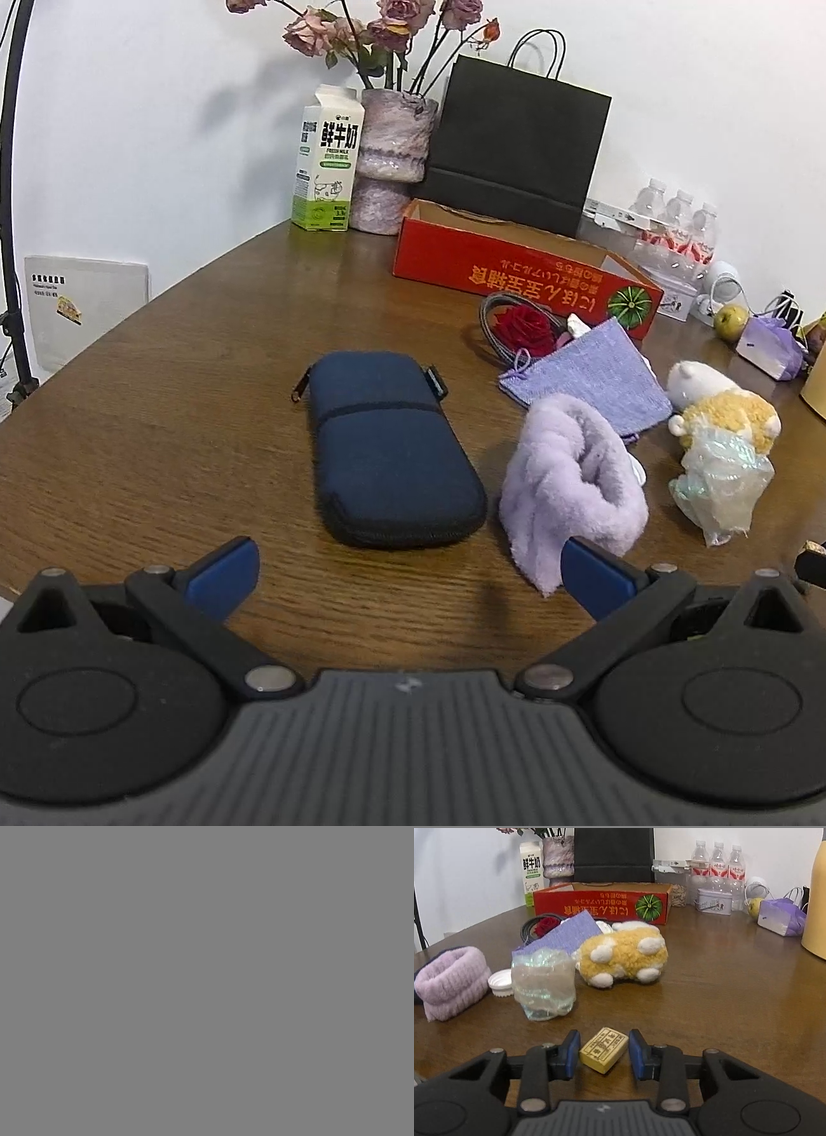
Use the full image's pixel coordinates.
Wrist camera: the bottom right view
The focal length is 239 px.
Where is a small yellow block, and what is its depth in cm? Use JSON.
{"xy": [603, 1049], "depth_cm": 14.4}
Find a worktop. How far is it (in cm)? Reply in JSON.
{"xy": [716, 991], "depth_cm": 25.0}
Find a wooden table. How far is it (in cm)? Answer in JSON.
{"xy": [732, 998], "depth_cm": 23.7}
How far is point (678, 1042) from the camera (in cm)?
18.5
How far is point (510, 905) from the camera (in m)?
0.991
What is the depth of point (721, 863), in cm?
63.7
